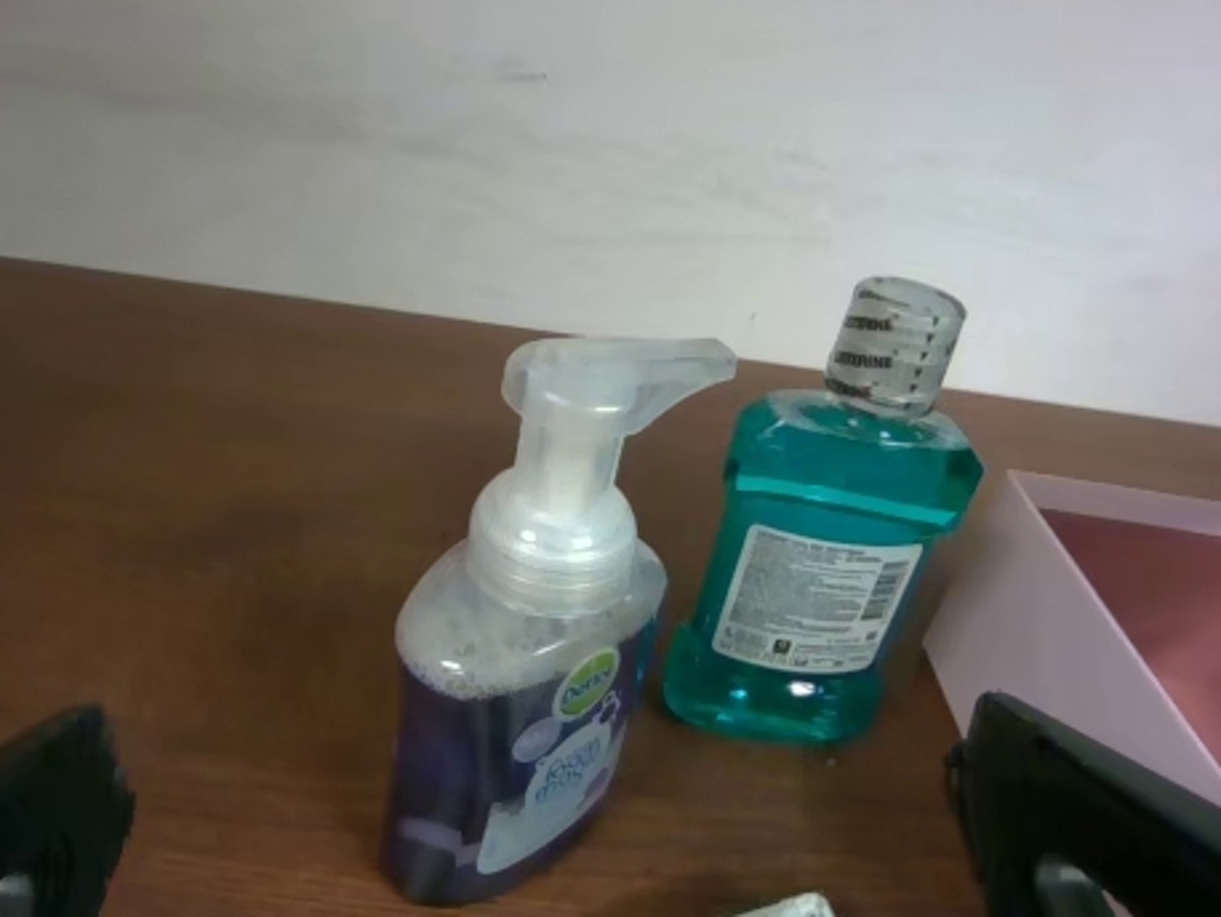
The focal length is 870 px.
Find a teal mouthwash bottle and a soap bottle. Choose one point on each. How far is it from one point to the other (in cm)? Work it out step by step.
Teal mouthwash bottle: at (851, 467), depth ≈ 25.6 cm
Soap bottle: at (531, 609), depth ≈ 20.4 cm
Difference across the image ≈ 9.9 cm
Depth difference = 25.6 − 20.4 = 5.2 cm
Straight-line distance = √(difference across the image² + depth difference²) = √(9.9² + 5.2²) = 11.2 cm
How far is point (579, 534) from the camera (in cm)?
20.0
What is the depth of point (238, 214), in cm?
59.2
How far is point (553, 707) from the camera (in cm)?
21.6
